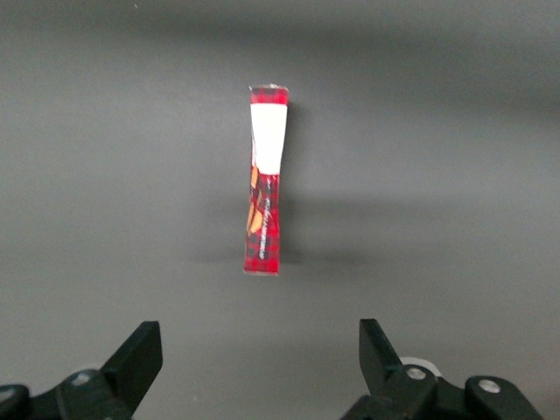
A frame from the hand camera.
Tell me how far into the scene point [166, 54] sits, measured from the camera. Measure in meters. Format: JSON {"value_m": 0.443}
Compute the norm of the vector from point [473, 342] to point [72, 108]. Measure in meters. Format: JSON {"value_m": 0.683}
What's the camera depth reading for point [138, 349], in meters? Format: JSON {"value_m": 0.126}
